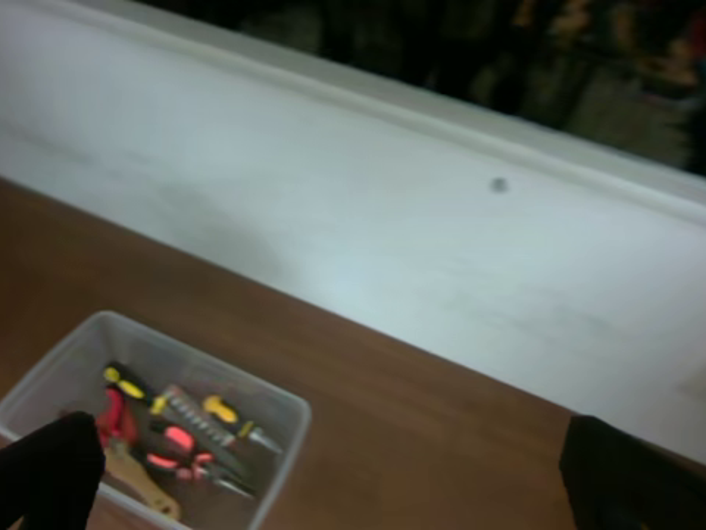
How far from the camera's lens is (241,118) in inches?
25.21

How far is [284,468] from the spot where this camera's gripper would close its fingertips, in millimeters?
511

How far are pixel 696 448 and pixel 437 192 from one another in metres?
0.563

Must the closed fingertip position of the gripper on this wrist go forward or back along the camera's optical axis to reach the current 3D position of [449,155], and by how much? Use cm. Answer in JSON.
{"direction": "forward", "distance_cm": 48.0}

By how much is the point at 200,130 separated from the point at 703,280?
66.9 centimetres

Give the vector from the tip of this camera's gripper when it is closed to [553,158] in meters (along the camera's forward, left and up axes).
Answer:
(0.441, -0.226, 0.152)

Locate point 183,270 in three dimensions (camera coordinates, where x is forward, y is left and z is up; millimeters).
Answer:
(827, 300, -9)

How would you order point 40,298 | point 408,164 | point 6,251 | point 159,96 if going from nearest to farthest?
point 408,164, point 159,96, point 40,298, point 6,251

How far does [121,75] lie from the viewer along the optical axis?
0.661m

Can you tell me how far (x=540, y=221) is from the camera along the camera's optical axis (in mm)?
590

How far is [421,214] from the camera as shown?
641 millimetres

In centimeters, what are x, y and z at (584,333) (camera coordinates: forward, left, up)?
(67.3, -31.9, -9.5)

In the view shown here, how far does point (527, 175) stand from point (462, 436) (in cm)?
38.5

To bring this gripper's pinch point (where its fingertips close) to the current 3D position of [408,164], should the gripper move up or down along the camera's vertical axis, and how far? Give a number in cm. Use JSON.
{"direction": "up", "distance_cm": 16.0}

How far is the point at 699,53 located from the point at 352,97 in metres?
0.400

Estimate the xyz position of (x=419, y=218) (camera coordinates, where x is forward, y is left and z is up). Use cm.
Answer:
(64.5, -8.9, 6.2)

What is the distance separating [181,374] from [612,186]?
1.926 feet

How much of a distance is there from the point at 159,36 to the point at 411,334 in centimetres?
57.1

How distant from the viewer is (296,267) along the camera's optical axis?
2.578 ft

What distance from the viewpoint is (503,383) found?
2.586 ft

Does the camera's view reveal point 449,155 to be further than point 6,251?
No

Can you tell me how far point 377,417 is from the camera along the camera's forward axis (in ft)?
2.296

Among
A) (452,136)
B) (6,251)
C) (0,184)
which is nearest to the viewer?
(452,136)

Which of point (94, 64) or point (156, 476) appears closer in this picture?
point (156, 476)

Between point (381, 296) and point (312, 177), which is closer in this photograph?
point (312, 177)

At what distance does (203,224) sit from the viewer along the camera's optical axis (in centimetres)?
79.7

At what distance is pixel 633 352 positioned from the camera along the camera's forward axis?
0.664m
